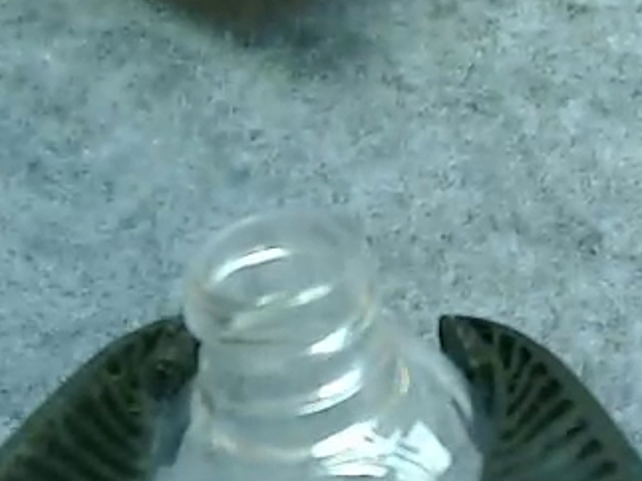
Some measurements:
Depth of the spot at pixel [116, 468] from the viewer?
9.7 cm
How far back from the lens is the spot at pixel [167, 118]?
19.9 cm
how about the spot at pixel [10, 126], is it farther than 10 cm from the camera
Yes
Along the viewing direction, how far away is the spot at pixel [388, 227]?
20.4 cm
